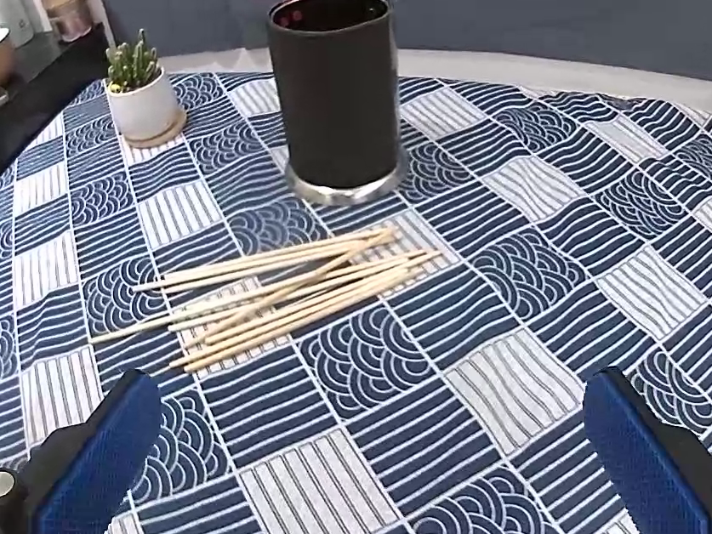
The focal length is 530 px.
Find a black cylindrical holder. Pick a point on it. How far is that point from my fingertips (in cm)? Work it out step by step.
Where the fingertips would meet: pixel (369, 372), depth ≈ 12.9 cm
Black cylindrical holder: pixel (331, 43), depth ≈ 36.8 cm
Ahead = object depth - fingertip depth = 36.8 - 12.9 = 23.9 cm
Right of the fingertips ≈ -2.6 cm
Down from the fingertips ≈ -17.1 cm
Total distance = √(ahead² + right² + down²) = √(23.9² + (-2.6)² + (-17.1)²) = 29.5 cm
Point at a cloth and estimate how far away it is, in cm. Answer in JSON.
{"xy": [383, 496], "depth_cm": 28.0}
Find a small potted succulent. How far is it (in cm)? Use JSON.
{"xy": [142, 100], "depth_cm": 52.1}
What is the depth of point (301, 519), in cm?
27.1
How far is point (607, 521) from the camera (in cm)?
25.0
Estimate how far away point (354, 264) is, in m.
0.414
